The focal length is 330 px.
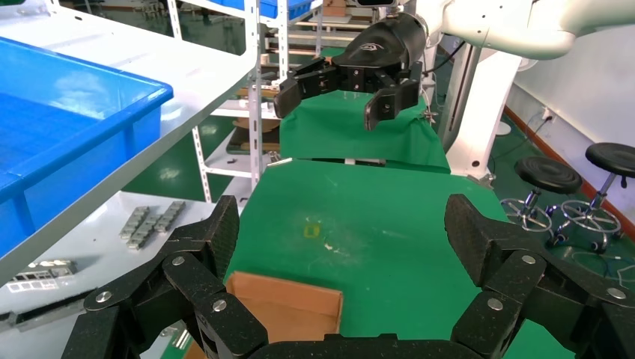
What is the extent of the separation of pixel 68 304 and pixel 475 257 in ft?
2.533

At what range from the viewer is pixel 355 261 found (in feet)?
2.033

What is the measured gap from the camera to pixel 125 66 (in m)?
0.615

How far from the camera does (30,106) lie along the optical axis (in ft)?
1.381

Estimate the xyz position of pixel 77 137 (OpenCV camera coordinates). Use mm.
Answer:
(-209, -40, 280)

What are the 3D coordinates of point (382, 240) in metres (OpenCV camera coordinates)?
(0.132, 0.118, 0.676)

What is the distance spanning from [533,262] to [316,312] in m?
0.463

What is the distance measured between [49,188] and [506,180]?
9.817 ft

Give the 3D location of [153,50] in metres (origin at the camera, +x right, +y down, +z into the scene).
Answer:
(-0.351, -0.283, 0.687)

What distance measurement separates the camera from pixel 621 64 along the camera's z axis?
8.011 feet

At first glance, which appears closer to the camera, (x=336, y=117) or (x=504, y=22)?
(x=504, y=22)

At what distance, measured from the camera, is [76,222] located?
0.294m

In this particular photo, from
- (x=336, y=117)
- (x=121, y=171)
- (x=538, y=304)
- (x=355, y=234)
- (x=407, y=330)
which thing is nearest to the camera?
(x=538, y=304)

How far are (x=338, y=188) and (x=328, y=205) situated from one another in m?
0.078

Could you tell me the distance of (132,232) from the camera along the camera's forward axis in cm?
80.9

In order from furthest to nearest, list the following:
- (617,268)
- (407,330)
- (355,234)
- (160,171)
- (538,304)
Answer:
(160,171), (617,268), (355,234), (407,330), (538,304)

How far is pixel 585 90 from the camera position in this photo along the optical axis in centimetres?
273.6

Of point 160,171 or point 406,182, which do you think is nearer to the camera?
point 406,182

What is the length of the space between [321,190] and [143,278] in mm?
712

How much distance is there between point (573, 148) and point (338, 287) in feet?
10.276

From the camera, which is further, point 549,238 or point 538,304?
point 549,238

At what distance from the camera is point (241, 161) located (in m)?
1.871

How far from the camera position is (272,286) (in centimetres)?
52.0
